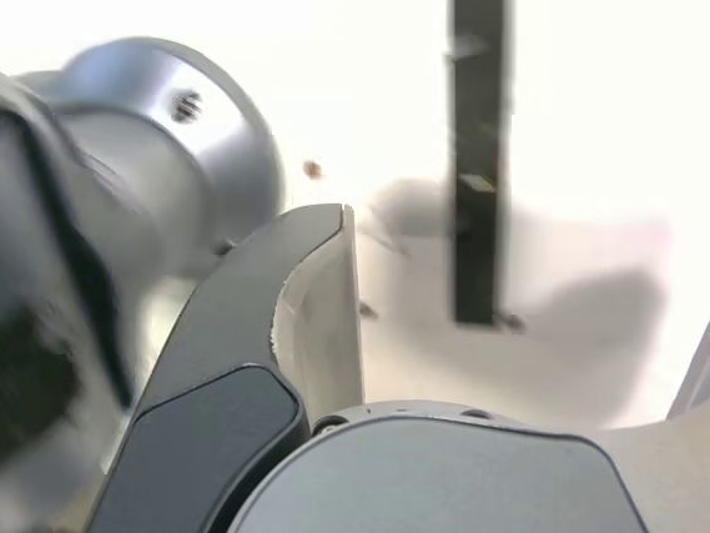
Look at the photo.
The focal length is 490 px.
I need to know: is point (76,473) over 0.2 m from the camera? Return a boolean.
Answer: false
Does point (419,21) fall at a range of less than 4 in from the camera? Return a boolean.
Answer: false
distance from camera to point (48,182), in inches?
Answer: Estimated at 5 in.
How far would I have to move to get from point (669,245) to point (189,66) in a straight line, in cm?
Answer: My estimate is 18 cm.
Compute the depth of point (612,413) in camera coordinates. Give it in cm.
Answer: Approximately 22 cm.
